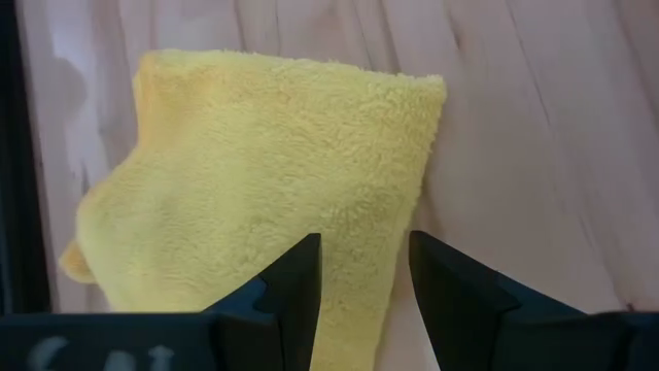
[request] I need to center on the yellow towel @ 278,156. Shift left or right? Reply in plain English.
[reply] Left!
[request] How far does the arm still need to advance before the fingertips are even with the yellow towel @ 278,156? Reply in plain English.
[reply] I'd say 0.035 metres.
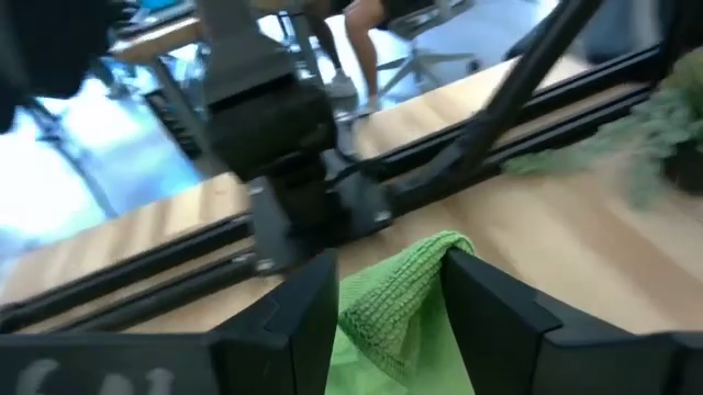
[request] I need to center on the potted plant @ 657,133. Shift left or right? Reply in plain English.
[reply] Right!
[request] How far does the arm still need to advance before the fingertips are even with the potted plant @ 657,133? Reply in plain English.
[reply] I'd say 0.147 metres.
